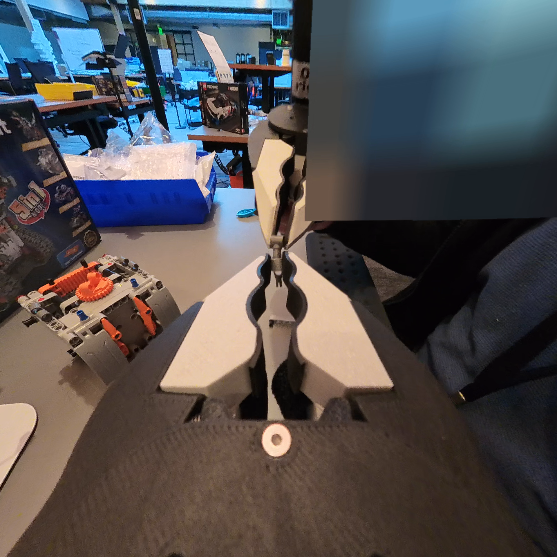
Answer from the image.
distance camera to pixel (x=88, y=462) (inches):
1.9
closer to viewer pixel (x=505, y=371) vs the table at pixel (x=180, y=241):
pixel (x=505, y=371)
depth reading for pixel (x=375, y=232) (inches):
13.4
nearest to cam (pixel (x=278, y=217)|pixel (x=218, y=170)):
pixel (x=278, y=217)
